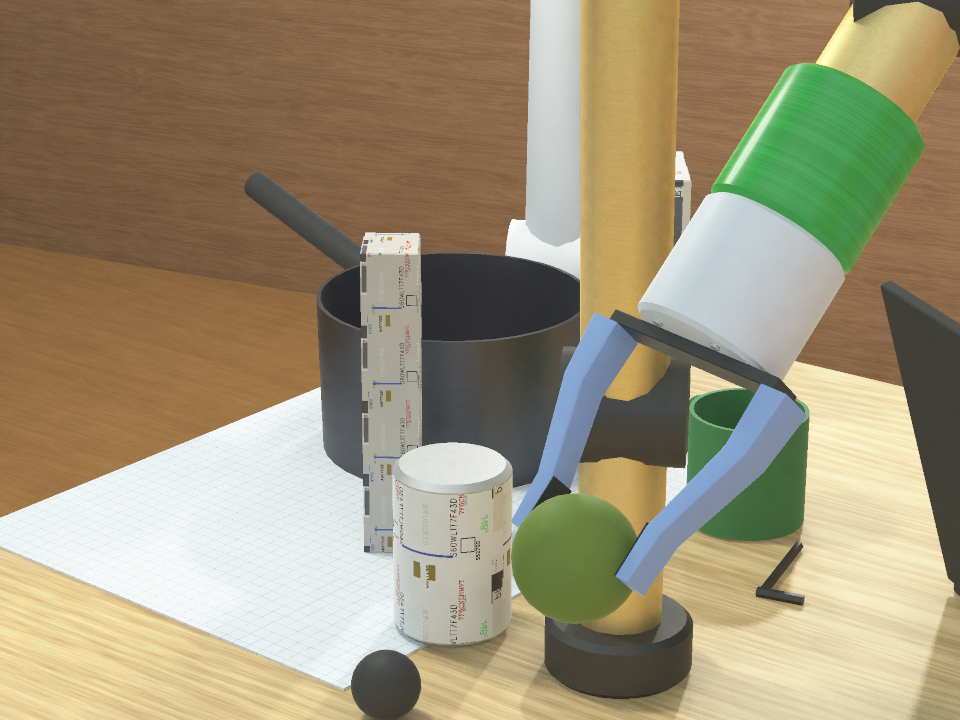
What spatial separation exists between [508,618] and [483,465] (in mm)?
102

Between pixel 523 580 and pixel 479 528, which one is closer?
pixel 523 580

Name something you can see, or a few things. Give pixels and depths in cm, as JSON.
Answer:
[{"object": "can", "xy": [452, 544], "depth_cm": 148.9}]

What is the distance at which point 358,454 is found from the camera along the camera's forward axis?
1.758 meters

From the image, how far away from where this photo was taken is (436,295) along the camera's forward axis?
1890 millimetres

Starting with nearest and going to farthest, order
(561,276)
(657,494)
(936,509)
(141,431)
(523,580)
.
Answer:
(523,580)
(657,494)
(936,509)
(561,276)
(141,431)

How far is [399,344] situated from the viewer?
159.3 cm

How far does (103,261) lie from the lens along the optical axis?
183.50 inches

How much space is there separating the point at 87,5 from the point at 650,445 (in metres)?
3.268

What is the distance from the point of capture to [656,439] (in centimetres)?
140.9

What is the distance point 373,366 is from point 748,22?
97.26 inches

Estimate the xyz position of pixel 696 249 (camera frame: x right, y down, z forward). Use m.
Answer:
(0.094, -0.048, 1.071)

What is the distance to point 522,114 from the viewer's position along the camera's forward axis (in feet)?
13.728

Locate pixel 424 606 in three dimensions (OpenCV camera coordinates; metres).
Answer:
(-0.034, 0.151, 1.508)

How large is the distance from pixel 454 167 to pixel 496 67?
203 mm

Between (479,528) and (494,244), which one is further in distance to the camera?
(494,244)

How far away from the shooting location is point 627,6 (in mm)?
1275

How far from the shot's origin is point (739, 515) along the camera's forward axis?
65.39 inches
